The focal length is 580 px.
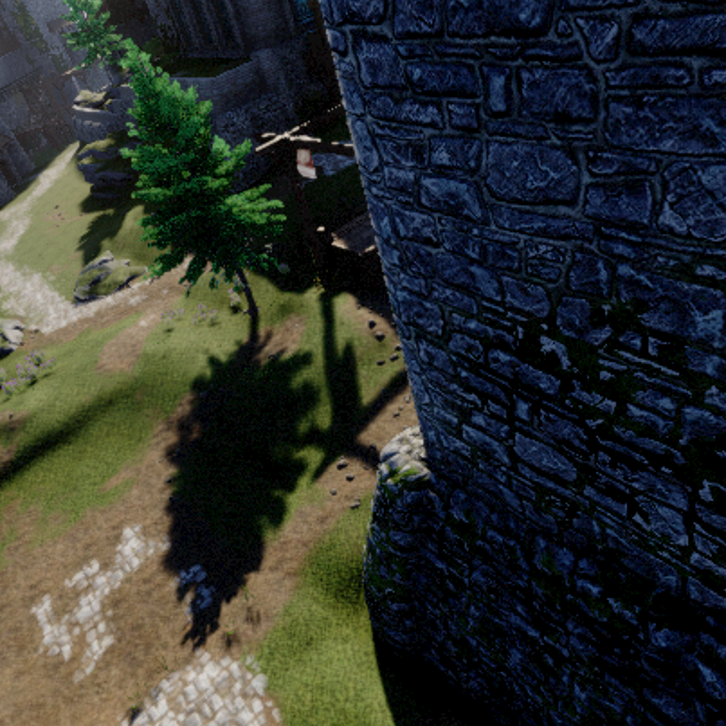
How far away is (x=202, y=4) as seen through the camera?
3639 cm

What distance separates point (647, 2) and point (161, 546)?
1723 cm

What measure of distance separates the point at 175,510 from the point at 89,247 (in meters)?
26.5

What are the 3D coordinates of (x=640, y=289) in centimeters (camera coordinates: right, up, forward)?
(218, 60, 479)

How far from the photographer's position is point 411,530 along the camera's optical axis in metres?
10.3

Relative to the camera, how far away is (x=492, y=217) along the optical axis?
5481 mm

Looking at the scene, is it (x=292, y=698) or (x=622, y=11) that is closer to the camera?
(x=622, y=11)

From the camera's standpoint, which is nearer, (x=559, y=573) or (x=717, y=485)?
(x=717, y=485)

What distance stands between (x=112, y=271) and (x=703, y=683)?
3348 centimetres

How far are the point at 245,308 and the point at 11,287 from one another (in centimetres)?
2093

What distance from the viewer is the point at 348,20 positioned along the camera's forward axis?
5.36 metres

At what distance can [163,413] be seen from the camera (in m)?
21.7

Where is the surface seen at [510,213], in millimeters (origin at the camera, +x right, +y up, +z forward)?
(1309, 1359, 5300)

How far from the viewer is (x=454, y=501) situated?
30.5 ft

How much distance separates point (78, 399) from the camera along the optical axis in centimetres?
2309

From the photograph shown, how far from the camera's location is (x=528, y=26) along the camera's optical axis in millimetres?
4164

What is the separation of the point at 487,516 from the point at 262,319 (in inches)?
686

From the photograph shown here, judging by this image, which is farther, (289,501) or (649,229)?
(289,501)

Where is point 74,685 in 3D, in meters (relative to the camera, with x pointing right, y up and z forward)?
(-7.23, -8.03, 14.04)

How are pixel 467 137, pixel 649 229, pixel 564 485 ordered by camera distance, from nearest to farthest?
pixel 649 229, pixel 467 137, pixel 564 485

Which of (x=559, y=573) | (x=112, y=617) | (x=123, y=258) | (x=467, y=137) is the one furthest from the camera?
(x=123, y=258)

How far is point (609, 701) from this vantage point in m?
8.06

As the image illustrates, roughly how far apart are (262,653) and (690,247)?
1269 centimetres
